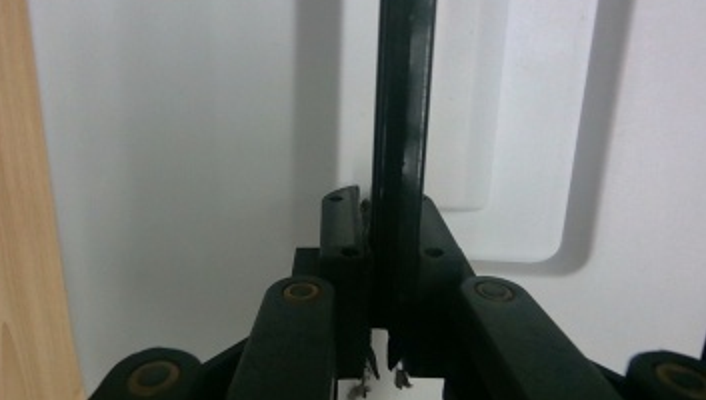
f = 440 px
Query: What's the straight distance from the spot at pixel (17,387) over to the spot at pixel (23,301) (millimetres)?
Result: 79
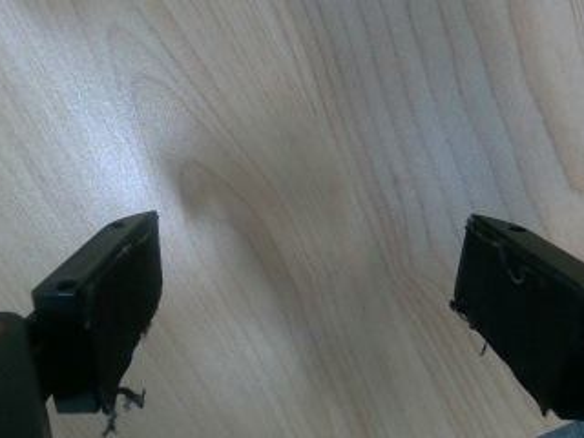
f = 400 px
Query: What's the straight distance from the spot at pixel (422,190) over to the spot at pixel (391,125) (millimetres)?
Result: 26
